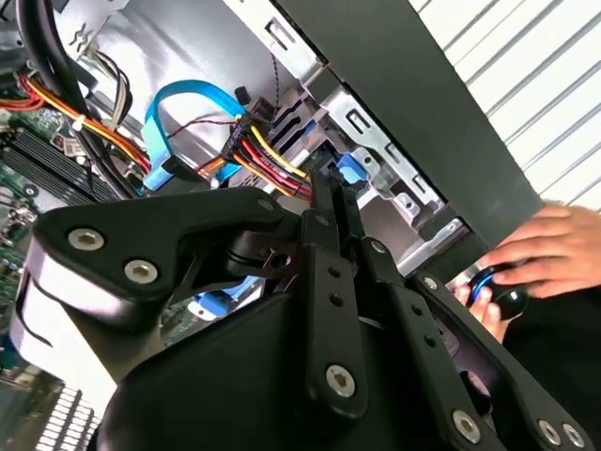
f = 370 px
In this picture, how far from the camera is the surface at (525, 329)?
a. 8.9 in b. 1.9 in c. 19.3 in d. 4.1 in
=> c. 19.3 in
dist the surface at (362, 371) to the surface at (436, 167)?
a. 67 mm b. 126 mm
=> b. 126 mm
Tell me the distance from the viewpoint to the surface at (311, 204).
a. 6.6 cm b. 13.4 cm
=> b. 13.4 cm
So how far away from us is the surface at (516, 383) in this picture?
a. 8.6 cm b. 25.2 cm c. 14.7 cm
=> a. 8.6 cm
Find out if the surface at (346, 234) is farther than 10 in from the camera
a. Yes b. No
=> b. No
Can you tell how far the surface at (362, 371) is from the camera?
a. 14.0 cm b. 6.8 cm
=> b. 6.8 cm
